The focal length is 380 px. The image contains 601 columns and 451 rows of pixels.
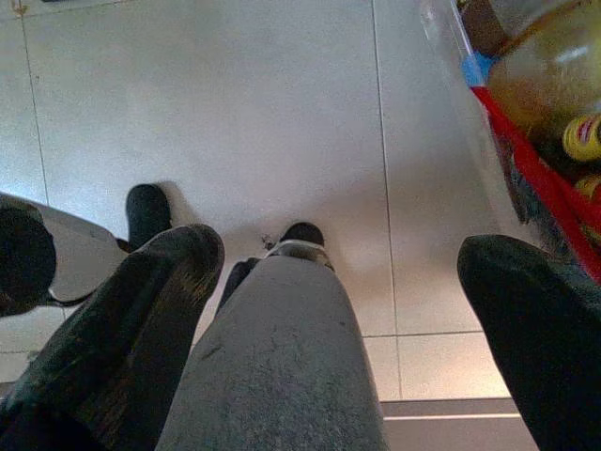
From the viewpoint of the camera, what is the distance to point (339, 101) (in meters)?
0.584

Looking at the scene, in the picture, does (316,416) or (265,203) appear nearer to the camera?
(316,416)

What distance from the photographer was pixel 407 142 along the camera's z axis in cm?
58.0

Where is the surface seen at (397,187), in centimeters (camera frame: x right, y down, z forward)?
(15.3, -5.1, 59.4)

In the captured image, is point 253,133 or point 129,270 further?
point 253,133

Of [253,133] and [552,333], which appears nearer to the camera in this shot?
[552,333]

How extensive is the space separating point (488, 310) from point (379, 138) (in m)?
0.523

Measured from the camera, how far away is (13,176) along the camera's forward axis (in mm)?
653

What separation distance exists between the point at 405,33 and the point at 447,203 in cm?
26.3

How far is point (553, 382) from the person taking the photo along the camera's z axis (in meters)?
0.068

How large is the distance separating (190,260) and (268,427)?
0.048 metres

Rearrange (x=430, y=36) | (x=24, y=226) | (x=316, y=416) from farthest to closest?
(x=430, y=36) → (x=24, y=226) → (x=316, y=416)

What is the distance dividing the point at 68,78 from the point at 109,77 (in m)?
0.072

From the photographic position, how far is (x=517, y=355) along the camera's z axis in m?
0.079

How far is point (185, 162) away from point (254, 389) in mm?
556

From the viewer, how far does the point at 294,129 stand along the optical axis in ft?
1.953

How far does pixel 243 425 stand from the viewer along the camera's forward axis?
0.094m

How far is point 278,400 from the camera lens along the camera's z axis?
0.101m

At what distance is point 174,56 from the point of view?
1.938 feet

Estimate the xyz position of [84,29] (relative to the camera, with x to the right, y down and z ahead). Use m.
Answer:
(-0.342, -0.302, 0.594)

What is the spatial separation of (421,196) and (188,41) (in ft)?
1.438

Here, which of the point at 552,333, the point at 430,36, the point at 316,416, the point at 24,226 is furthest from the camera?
the point at 430,36

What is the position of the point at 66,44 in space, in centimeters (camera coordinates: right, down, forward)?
(-37.7, -28.1, 60.2)
